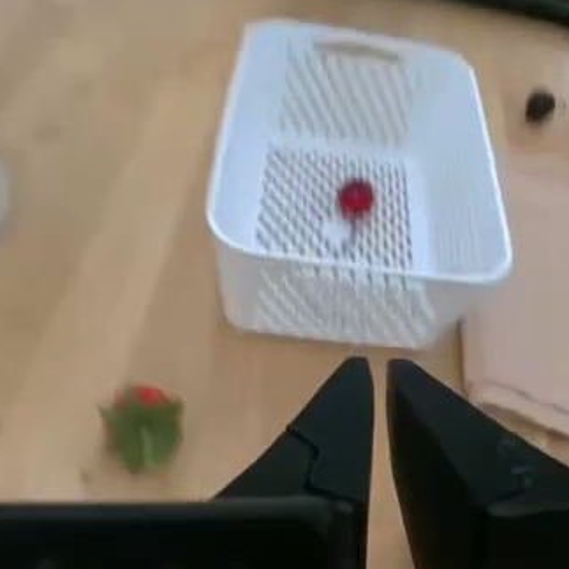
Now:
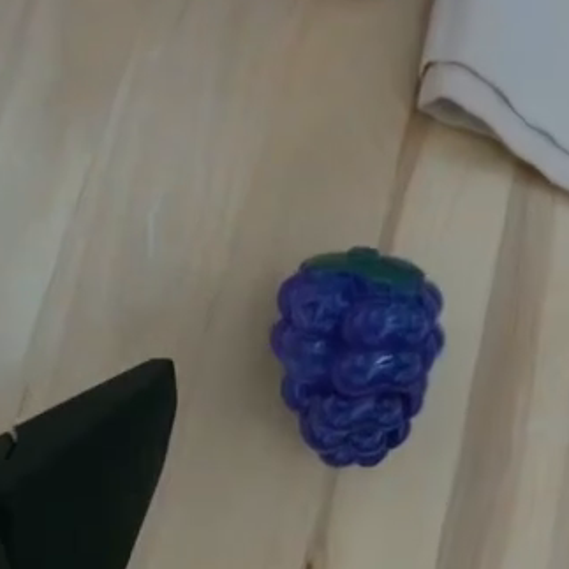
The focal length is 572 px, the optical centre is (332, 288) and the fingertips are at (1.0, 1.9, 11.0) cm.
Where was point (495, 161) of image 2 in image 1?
[532, 433]
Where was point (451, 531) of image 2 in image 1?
out of view
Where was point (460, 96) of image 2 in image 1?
[494, 399]
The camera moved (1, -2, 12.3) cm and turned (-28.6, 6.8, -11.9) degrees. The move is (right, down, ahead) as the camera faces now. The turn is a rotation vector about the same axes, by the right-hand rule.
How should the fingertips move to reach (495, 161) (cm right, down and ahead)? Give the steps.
In image 1: (532, 433)
Lens distortion: small
Corrected for the turn = (532, 433) rotated by (28.6, -6.8, 11.9) degrees = (453, 173)
Shift in x = 453 - 495 = -42 px
Pixels from centre = 453 - 332 = 121 px
Depth = (focal length * move right - pixels from centre * move ahead) / shift = (572 * 1 - 121 * 12.3) / (-42) = (572 - 1488.3) / (-42) = -916.3 / (-42) = 21.8 cm
Right of the camera = (x - centre x) * depth / focal length = (495 - 332) * 21.8 / 572 = 6.2 cm
Down from the camera = (y - centre y) * depth / focal length = (161 - 288) * 21.8 / 572 = -4.8 cm
Offset = (right, down, depth) - fingertips = (6.2, -4.8, 21.8) - (1.0, 1.9, 11.0) = (5.2, -6.7, 10.8) cm
Between the fingers? no
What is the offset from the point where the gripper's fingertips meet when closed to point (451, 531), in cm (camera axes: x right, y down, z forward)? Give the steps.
In image 1: out of view, so can't triangulate
Depth ≈ 19.7 cm
Right of the camera = (x - centre x) * depth / focal length = (451 - 332) * 19.7 / 572 = 4.1 cm
Down from the camera = (y - centre y) * depth / focal length = (531 - 288) * 19.7 / 572 = 8.4 cm
Offset = (right, down, depth) - fingertips = (4.1, 8.4, 19.7) - (1.0, 1.9, 11.0) = (3.1, 6.5, 8.7) cm
Between the fingers? no
